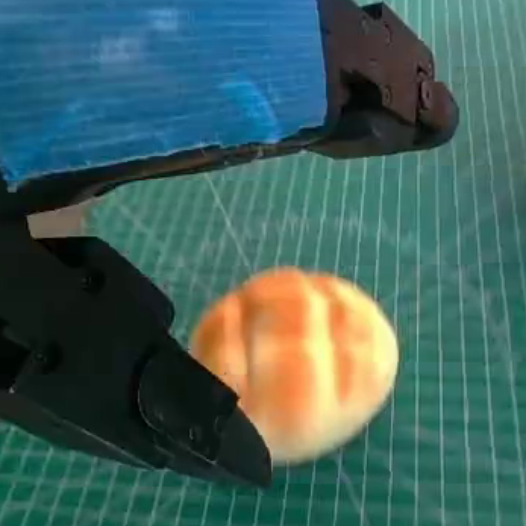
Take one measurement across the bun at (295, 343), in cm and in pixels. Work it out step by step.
Physical span ~ 7.1 cm
Opposite edges: (248, 279), (361, 431)
Apparent span = sqrt((361 - 248)**2 + (431 - 279)**2) = 189 px
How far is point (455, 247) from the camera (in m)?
0.286
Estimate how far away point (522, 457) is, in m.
0.223
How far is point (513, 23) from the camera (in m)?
0.400
